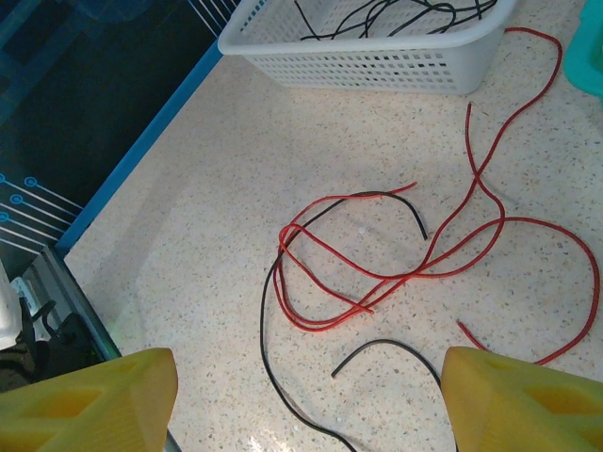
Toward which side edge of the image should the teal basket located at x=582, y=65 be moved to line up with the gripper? left
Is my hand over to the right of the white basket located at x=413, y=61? no
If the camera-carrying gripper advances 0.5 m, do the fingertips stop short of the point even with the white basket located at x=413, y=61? no
